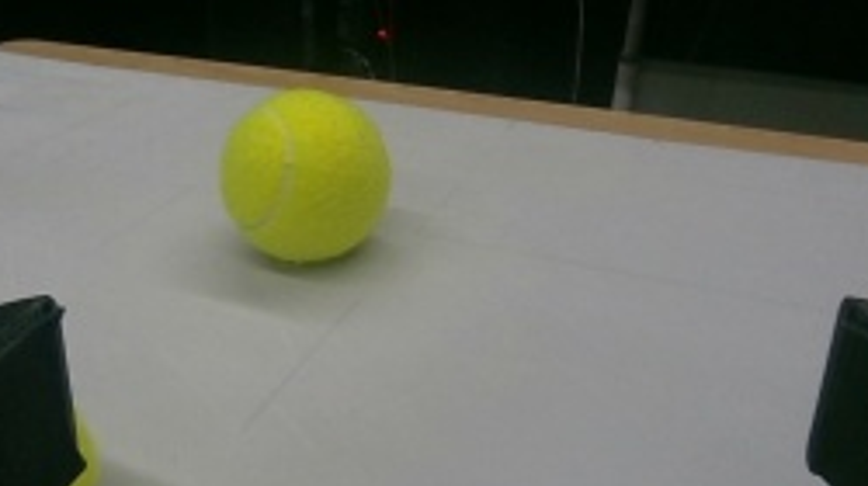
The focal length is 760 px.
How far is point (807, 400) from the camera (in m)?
0.23
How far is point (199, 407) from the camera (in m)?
0.23
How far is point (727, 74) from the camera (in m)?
1.44
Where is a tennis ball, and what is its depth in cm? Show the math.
Position in the image: (303, 161)
Opposite edges: (307, 91), (307, 262)
Apparent size = 262 − 91 = 171 px
Physical size ≈ 6.2 cm
Distance from the camera = focal length × physical size / apparent size = 760 × 6.2 / 171 = 27.6 cm
